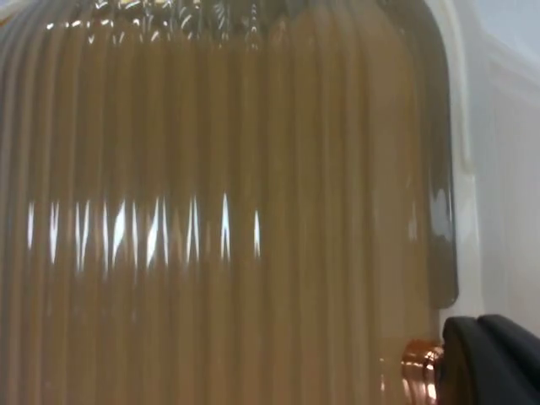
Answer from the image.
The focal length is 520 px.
- closer: pixel [511, 27] or pixel [460, 368]: Pixel [460, 368]
- depth at pixel [522, 71]: 275 mm
- pixel [468, 372] z distance from camera: 117 mm
- 3D dist pixel [468, 372] to pixel [522, 71]: 211 mm
- estimated 3D distance, pixel [511, 27] to pixel [460, 368]: 228 mm
